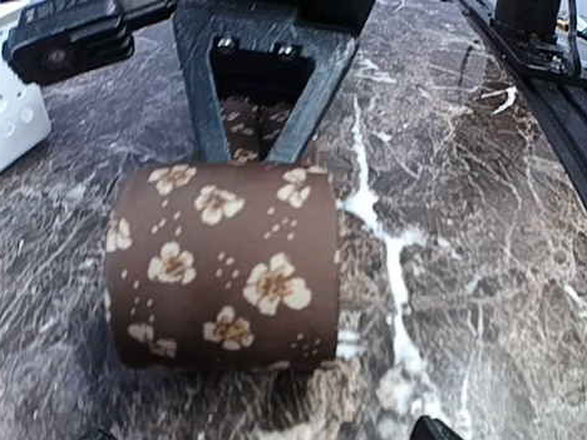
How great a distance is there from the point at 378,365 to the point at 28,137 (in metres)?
0.22

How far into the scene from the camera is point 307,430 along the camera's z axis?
10.8 centimetres

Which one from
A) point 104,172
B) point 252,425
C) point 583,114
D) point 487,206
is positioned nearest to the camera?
point 252,425

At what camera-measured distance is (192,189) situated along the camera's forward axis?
0.305 feet

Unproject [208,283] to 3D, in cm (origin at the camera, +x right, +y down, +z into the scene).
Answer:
(-1.7, 1.3, 8.7)

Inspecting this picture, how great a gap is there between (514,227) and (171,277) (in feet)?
0.48

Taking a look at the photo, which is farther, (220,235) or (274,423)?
(274,423)

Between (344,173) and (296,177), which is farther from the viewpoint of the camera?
(344,173)

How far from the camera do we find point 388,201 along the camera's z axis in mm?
181

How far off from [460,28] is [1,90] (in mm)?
402

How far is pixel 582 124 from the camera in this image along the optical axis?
0.24 metres

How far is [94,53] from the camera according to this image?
15.5cm

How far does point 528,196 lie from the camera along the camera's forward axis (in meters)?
0.18

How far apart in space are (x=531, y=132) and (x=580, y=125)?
0.05m

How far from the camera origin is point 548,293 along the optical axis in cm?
14.1

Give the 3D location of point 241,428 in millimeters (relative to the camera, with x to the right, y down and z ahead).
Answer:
(-14, 57, 108)

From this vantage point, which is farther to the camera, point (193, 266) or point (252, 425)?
point (252, 425)

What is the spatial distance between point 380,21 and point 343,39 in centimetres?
28.5

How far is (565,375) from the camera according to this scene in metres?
0.12

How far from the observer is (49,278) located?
0.15 metres

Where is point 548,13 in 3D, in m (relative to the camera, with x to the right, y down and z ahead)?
(0.231, -0.182, 0.308)

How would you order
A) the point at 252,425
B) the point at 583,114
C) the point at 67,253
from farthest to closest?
the point at 583,114 → the point at 67,253 → the point at 252,425
